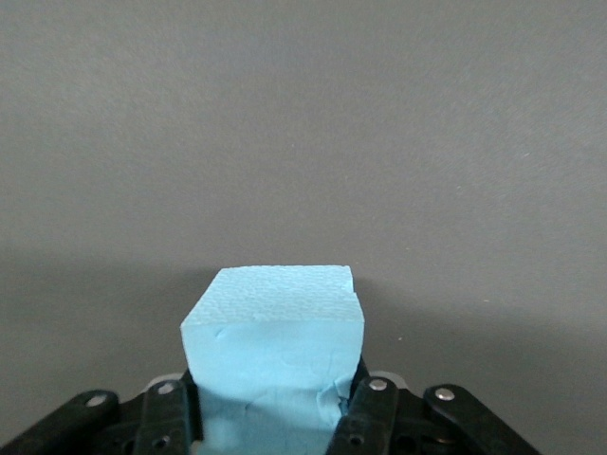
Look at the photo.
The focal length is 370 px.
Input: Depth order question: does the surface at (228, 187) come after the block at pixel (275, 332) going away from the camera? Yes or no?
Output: yes
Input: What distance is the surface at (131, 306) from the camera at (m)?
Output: about 0.196 m
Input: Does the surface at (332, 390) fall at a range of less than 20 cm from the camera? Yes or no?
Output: yes
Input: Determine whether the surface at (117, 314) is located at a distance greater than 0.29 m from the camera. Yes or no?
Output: no
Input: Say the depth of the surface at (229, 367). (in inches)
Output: about 4.6 in
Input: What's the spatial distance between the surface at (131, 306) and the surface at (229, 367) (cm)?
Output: about 10.5 cm
